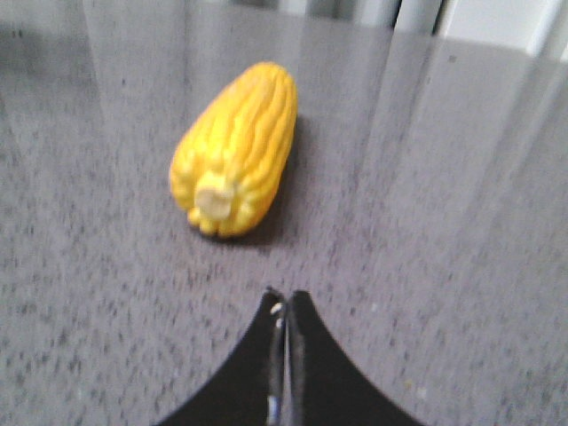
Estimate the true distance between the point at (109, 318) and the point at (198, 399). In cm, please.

11.0 centimetres

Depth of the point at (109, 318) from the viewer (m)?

0.166 metres

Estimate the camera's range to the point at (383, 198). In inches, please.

10.2 inches

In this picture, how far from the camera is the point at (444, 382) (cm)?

16.2 centimetres

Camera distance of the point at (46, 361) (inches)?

5.8 inches

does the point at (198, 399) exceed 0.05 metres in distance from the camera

Yep

